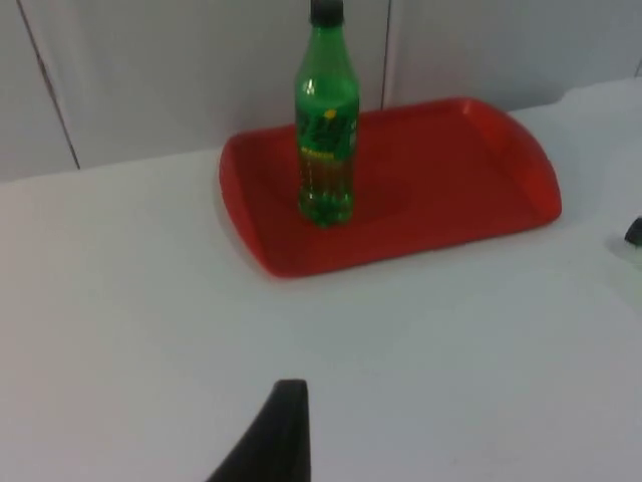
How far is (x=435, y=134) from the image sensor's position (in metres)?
0.81

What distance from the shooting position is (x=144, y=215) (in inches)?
27.57

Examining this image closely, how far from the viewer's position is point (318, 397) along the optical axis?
542 mm

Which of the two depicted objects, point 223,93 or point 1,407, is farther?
point 223,93

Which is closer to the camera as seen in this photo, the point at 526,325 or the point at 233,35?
the point at 526,325

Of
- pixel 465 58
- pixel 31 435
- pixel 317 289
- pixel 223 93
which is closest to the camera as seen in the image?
pixel 31 435

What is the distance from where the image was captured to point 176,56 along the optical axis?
0.69m

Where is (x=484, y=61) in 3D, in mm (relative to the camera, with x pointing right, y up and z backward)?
(210, 251, -817)

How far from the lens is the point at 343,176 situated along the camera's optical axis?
64.4 centimetres

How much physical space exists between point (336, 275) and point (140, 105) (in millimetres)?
305

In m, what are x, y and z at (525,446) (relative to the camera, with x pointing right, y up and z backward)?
(0.166, -0.161, -0.514)

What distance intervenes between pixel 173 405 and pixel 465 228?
1.176 feet

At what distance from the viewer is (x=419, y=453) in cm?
50.8

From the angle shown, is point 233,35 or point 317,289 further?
point 233,35

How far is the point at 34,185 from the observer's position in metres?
0.73

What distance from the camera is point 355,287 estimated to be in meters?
0.63

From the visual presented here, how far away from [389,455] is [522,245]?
291mm

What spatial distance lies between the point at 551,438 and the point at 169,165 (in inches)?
20.58

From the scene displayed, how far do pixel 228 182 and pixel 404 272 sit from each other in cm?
22.6

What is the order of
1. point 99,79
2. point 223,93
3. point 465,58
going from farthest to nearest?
point 465,58, point 223,93, point 99,79

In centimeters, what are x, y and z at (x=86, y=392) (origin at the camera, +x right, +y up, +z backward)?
(-20.9, -12.3, -54.4)

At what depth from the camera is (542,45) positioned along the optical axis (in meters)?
0.83

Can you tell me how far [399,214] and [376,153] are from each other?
114 millimetres
